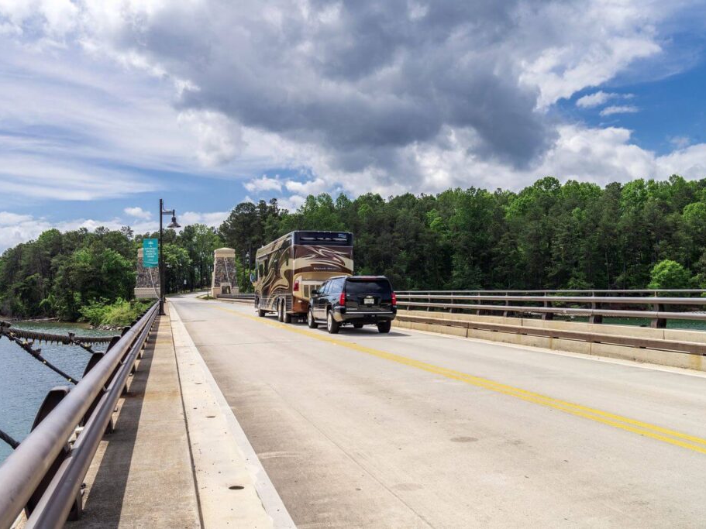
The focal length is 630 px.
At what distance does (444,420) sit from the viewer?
7363 mm

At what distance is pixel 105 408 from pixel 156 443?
0.98 meters

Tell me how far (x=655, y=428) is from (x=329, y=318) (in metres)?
16.0

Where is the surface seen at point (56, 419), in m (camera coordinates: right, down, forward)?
(-1.47, 0.77, 3.09)

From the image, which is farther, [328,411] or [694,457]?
[328,411]

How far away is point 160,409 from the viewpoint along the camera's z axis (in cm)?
760

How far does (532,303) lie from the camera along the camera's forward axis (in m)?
77.6

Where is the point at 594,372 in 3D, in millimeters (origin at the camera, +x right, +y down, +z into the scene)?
(4350, 1956, 11368)

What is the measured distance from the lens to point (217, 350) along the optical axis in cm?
1659

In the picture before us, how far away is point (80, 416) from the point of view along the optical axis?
360 cm

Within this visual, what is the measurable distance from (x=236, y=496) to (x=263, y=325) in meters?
23.0

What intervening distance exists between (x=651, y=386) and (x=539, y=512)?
20.5 ft

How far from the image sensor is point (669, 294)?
79.6 metres

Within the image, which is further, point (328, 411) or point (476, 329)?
point (476, 329)

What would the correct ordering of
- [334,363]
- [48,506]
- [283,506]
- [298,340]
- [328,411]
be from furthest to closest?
[298,340]
[334,363]
[328,411]
[283,506]
[48,506]

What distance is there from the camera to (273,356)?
48.3 feet

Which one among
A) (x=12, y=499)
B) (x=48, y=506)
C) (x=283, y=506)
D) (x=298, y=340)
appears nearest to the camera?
(x=12, y=499)

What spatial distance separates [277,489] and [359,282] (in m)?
16.6

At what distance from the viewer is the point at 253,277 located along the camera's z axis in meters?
40.3

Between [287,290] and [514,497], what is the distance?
24.0 meters

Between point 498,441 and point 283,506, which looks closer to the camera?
point 283,506

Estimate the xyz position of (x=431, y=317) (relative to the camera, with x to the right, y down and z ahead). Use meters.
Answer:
(3.01, 2.07, 24.23)

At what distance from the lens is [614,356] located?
539 inches
